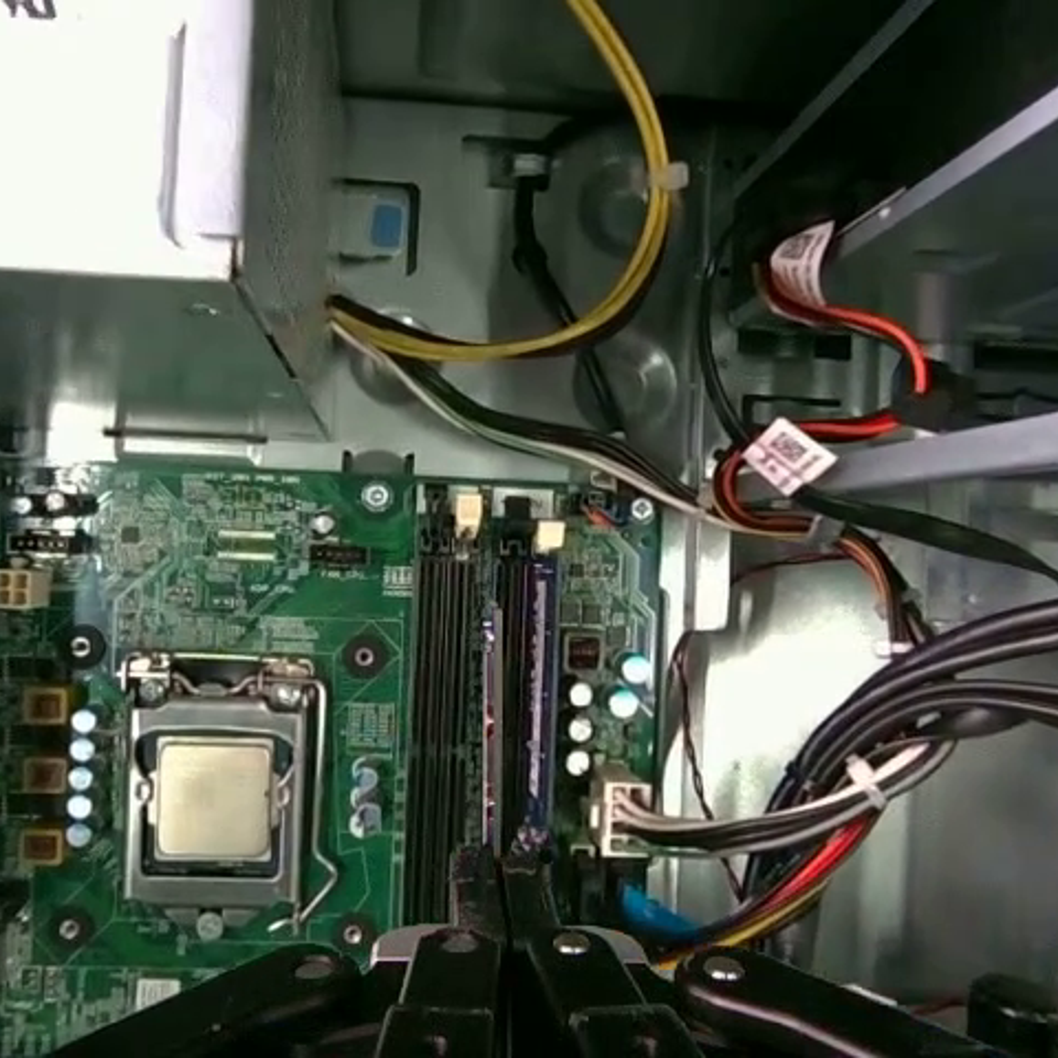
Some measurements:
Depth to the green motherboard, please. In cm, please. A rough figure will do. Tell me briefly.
It's about 23 centimetres away.
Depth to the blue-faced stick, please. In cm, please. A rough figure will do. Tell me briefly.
It's about 22 centimetres away.
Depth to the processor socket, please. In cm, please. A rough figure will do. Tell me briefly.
It's about 23 centimetres away.
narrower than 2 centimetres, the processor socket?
no
